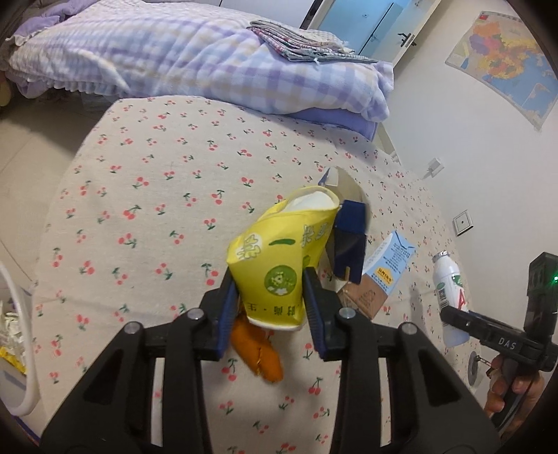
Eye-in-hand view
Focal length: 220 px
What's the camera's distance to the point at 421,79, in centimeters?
111.6cm
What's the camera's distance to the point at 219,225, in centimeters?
19.3cm
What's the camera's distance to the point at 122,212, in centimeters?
16.1cm
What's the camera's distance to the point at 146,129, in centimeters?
22.2cm
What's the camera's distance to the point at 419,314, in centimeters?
23.1cm
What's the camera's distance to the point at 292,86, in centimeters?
27.6cm
